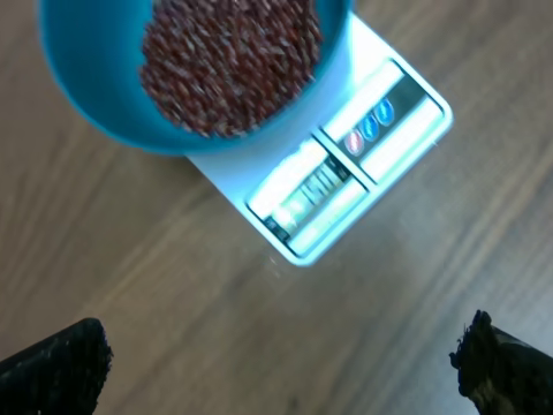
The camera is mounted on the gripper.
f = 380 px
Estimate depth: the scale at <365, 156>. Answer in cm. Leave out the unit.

25.3

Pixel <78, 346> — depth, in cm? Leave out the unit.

8.5

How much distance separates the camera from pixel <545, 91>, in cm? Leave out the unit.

24.8

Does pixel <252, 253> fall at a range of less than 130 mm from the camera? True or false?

False

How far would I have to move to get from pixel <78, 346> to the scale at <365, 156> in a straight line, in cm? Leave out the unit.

20.9

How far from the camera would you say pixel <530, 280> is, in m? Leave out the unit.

0.243

